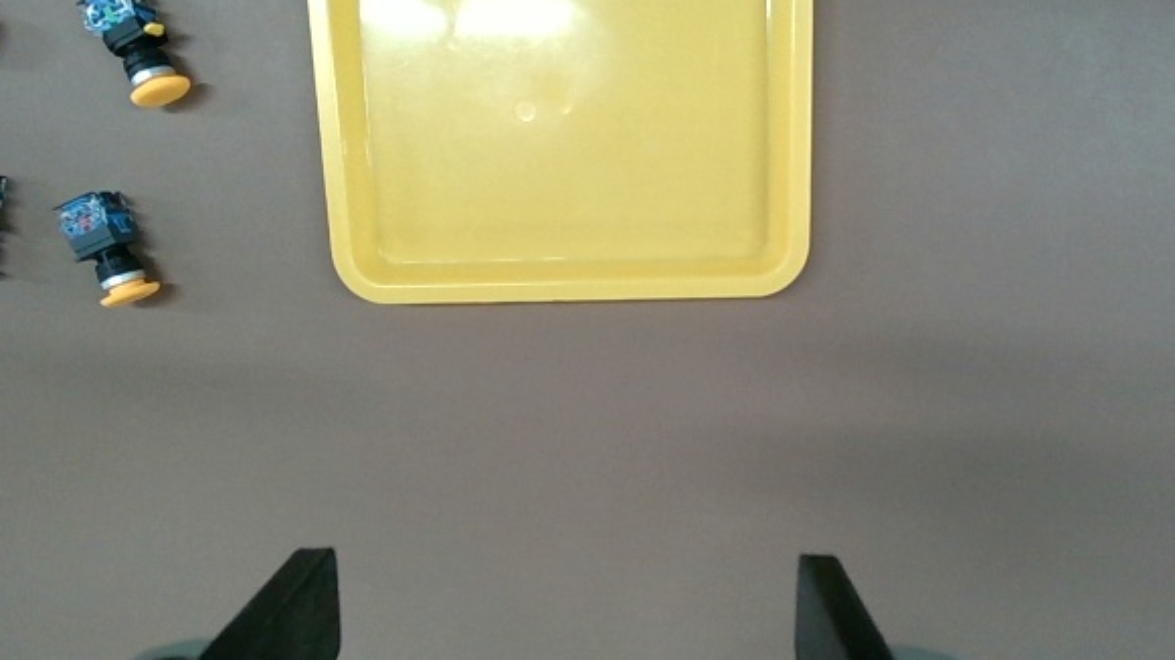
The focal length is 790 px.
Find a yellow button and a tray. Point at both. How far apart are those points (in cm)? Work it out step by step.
Yellow button: at (164, 90), depth ~ 53.7 cm
Tray: at (565, 81), depth ~ 54.8 cm
Difference across the image ~ 27.7 cm
Depth difference = 54.8 - 53.7 = 1.1 cm
Distance = sqrt(difference across the image**2 + depth difference**2) = sqrt(27.7**2 + 1.1**2) = 27.7 cm
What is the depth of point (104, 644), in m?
0.65
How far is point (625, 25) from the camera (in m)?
0.54
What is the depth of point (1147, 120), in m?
0.54
